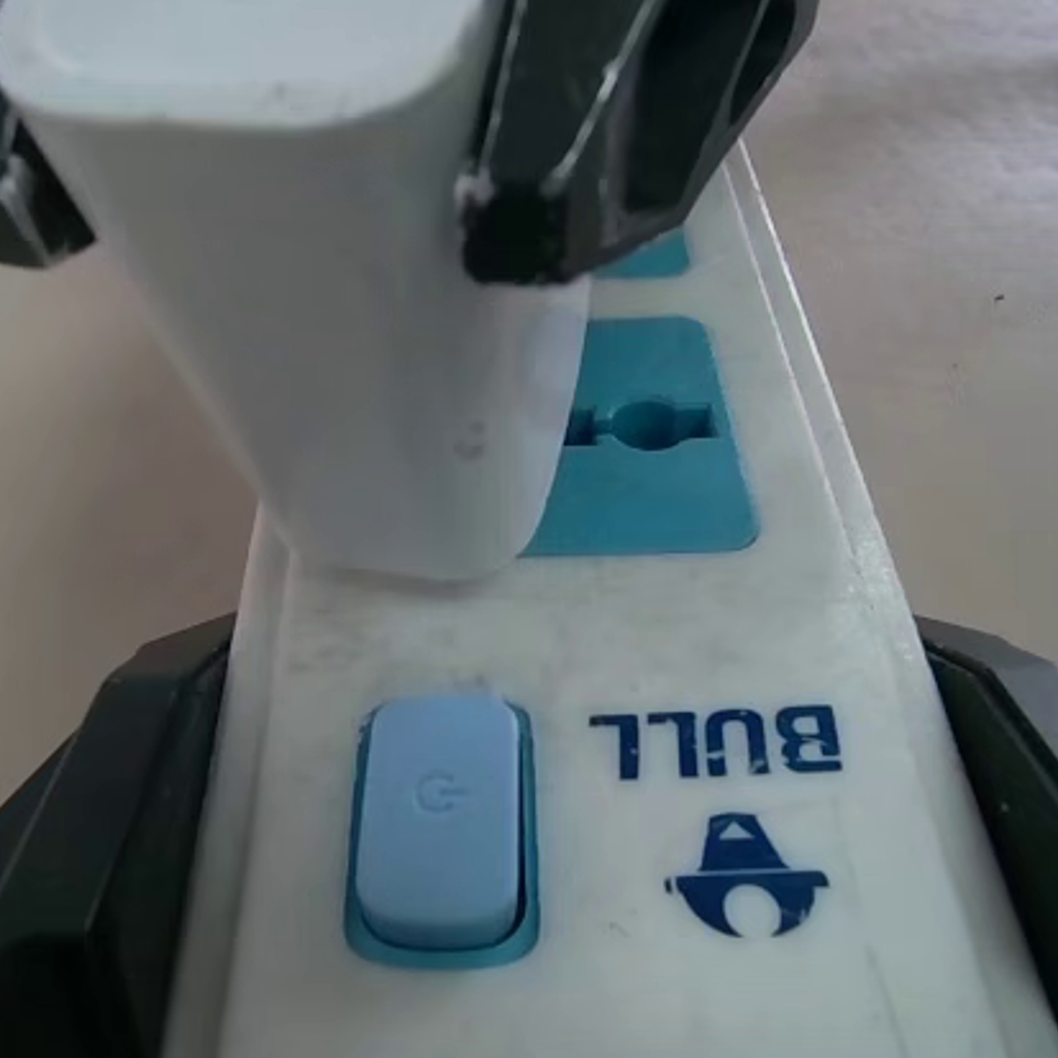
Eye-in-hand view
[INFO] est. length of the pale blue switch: 1.9cm
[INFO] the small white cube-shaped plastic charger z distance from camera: 5.5cm
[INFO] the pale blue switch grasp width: 1.2cm
